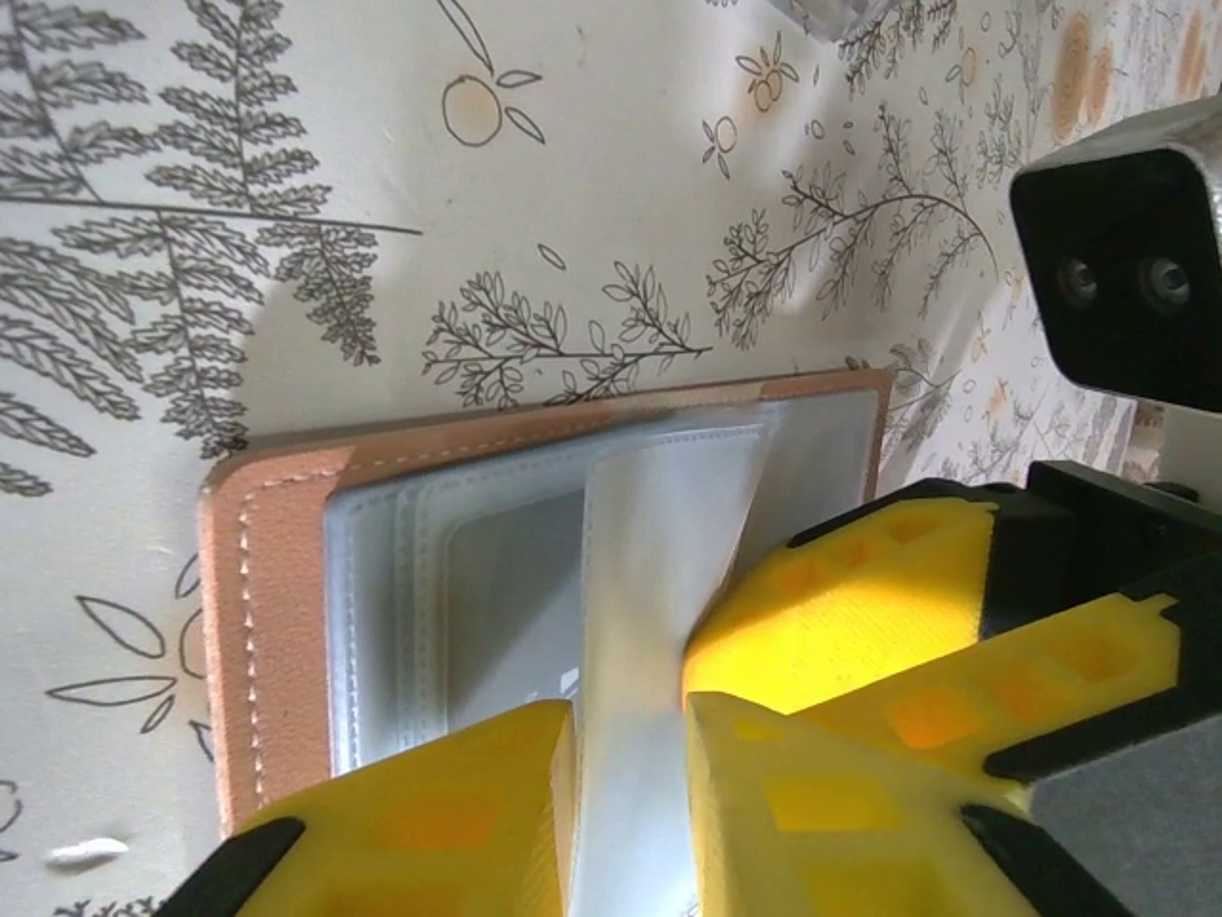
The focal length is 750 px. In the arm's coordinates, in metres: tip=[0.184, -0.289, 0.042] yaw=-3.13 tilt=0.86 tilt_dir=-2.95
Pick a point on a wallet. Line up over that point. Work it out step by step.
Wallet: at (422, 577)
Where the gripper would land: (505, 662)
Error right in the picture ≈ -0.012 m
Error up in the picture ≈ 0.018 m
Picture right, in the arm's axes = (cos(yaw), sin(yaw)) = (cos(-3.13), sin(-3.13)) = (-1.000, -0.012)
Picture up, in the arm's axes = (-sin(yaw), cos(yaw)) = (0.012, -1.000)
Move = error right × picture right + error up × picture up = -0.012 × (-1.000, -0.012) + 0.018 × (0.012, -1.000) = (0.012, -0.018) m
Target = tip + move = (0.184, -0.289) + (0.012, -0.018) = (0.196, -0.307) m
Distance to move = √(0.012² + (-0.018)²) = 0.022 m
Lined up before the move (within 0.02 m)? 0.022 ≥ 0.02, so no
